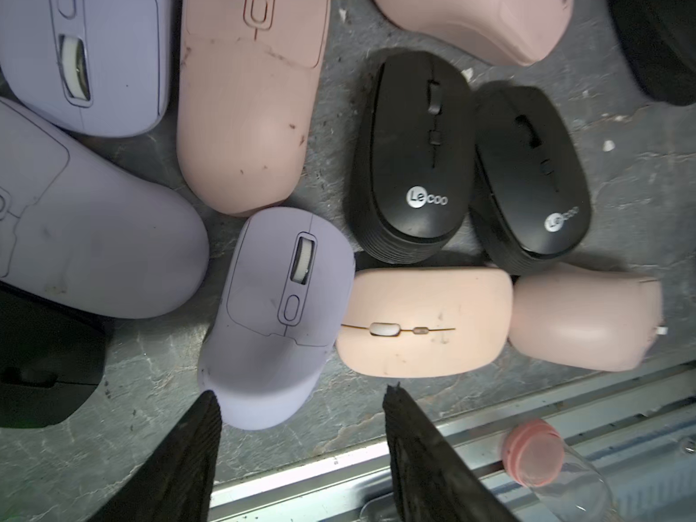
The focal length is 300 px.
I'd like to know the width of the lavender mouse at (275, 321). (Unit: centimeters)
5.4 cm
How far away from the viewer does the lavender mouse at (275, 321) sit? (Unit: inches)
5.0 in
